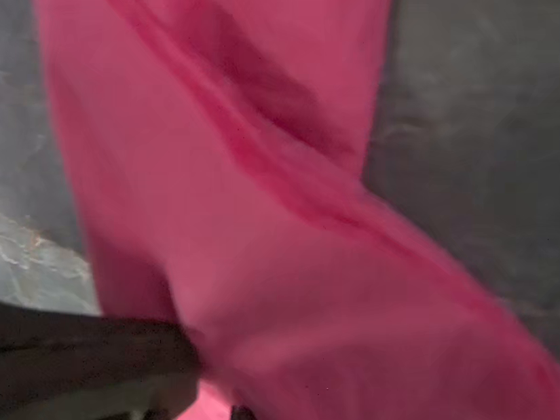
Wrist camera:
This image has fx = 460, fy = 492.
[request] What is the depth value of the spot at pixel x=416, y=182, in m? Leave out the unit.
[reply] 0.075
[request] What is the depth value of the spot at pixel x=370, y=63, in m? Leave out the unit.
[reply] 0.066
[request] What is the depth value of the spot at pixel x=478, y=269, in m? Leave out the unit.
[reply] 0.077
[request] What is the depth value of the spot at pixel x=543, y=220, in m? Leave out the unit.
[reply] 0.070
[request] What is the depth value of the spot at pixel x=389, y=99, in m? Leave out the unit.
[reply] 0.072
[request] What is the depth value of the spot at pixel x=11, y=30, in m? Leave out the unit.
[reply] 0.106
